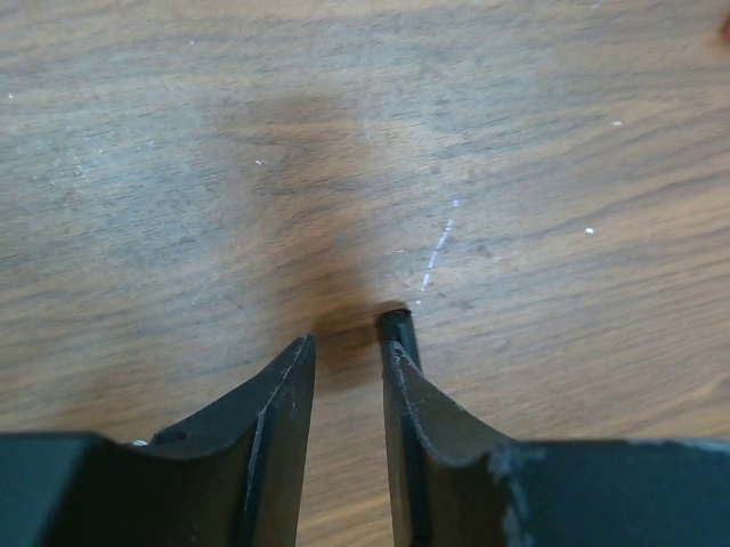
Between pixel (x=566, y=466) and pixel (x=221, y=277), the one that comes first in depth is pixel (x=566, y=466).
Pixel (x=692, y=121) has a depth from the camera of 6.1 inches.
From the viewpoint of this photo, pixel (x=134, y=386) is 6.2 inches away.
Pixel (x=545, y=358) appears at a camera distance of 6.9 inches.
Between pixel (x=266, y=21) and pixel (x=439, y=255), the lens is nearest to pixel (x=266, y=21).
From pixel (x=221, y=277) to pixel (x=545, y=358) it is 5.0 inches.
As the crow flies, pixel (x=692, y=121) to pixel (x=566, y=466) is 6.7 inches.
